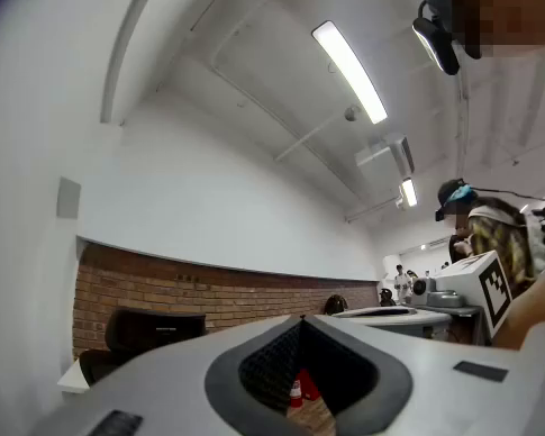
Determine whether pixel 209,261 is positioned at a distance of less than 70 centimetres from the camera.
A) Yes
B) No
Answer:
B)
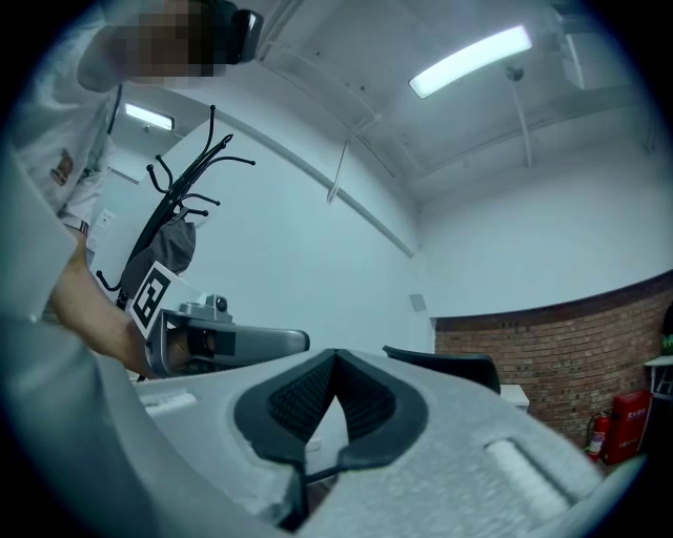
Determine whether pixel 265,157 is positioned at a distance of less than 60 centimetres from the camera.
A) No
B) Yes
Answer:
A)
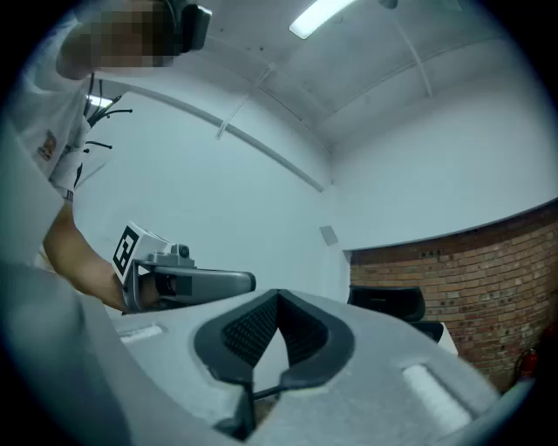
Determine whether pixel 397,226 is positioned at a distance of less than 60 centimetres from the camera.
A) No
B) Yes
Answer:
A)
